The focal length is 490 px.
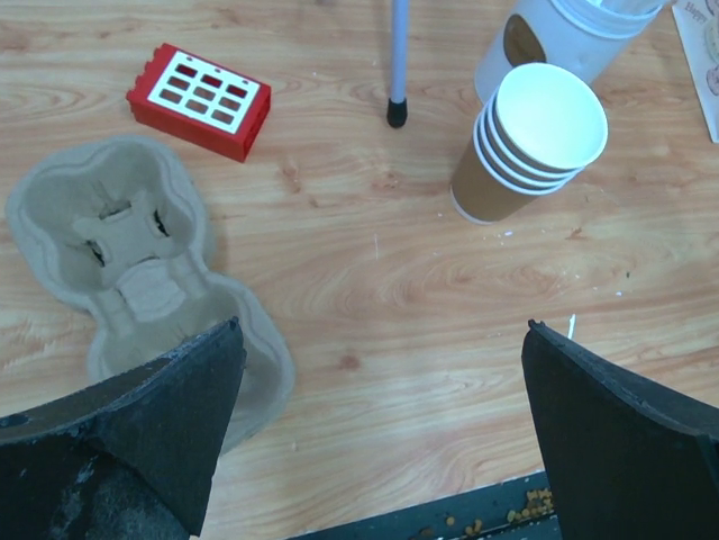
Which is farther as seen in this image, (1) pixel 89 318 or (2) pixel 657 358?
(2) pixel 657 358

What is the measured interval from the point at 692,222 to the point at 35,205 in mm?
602

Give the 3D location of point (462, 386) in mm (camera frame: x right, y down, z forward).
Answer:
(87, 98, 403)

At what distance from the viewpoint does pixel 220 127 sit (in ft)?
1.32

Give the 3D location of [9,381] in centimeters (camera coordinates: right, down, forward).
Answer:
(-24.1, 7.7, 34.5)

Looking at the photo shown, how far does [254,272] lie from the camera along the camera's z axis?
0.40 metres

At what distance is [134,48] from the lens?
447 mm

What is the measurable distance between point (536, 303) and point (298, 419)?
0.777ft

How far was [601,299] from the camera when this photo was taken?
45.6cm

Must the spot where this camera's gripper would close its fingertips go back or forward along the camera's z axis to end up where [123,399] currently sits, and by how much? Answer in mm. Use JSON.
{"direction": "back", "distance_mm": 62}

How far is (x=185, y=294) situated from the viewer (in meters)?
0.31

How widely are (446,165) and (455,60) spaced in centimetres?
13.4

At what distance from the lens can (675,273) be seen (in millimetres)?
483

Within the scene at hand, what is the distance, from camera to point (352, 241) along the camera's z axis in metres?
0.43

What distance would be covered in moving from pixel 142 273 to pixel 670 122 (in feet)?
1.93

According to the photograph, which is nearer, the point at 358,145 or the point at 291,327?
the point at 291,327

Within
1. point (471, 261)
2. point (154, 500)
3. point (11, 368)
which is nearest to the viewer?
point (154, 500)

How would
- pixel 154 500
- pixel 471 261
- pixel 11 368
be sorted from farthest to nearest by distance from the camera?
1. pixel 471 261
2. pixel 11 368
3. pixel 154 500

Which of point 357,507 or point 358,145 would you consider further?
point 358,145

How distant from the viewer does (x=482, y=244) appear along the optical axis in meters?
0.45

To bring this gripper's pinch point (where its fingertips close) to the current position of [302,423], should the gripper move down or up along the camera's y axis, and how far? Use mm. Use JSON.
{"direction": "down", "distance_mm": 98}

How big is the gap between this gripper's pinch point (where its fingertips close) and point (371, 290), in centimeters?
26.6

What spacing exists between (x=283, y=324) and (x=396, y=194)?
159mm

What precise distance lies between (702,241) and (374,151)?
1.217ft

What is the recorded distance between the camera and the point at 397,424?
1.257 ft

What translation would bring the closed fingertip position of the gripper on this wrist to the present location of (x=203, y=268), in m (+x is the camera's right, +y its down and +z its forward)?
(-0.105, -0.020, 0.162)

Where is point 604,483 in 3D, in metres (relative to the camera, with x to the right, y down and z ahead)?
(0.048, 0.042, 0.091)
